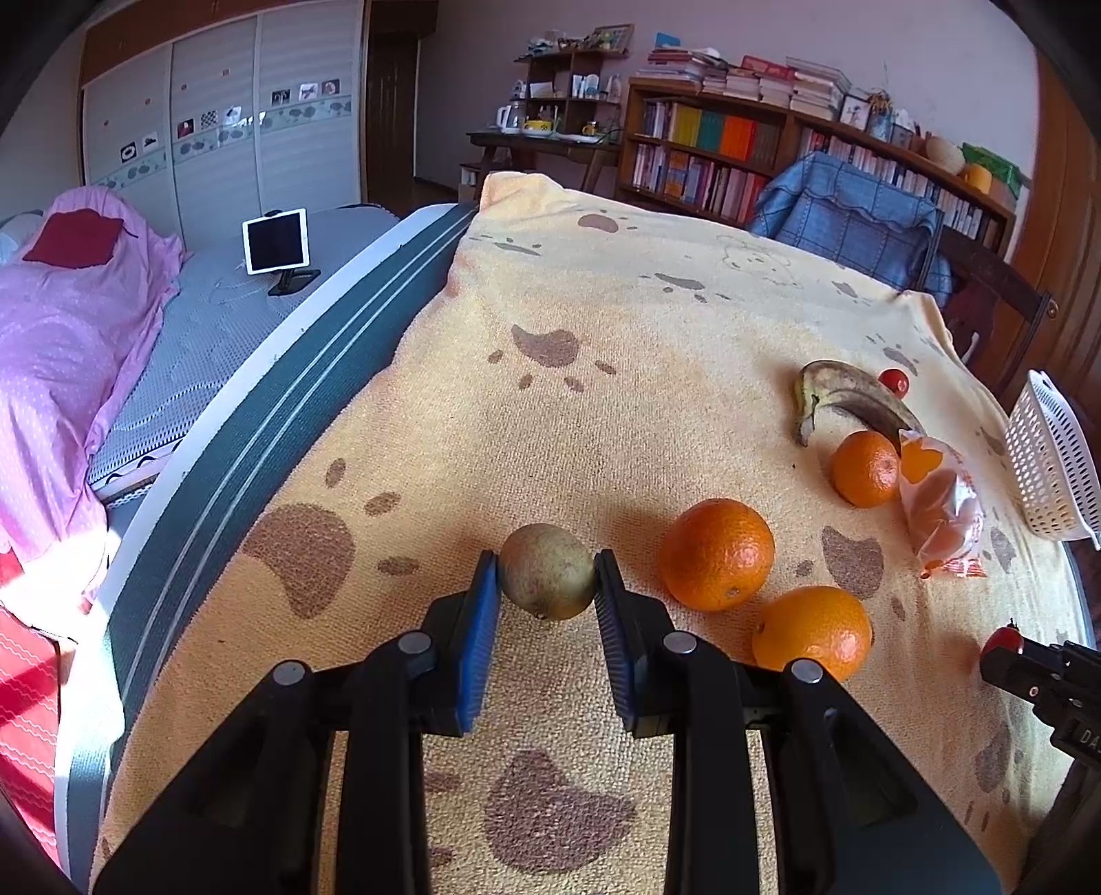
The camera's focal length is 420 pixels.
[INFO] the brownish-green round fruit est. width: 2.6 cm
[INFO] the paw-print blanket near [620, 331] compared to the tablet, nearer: the paw-print blanket
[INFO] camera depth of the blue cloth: 83.4 cm
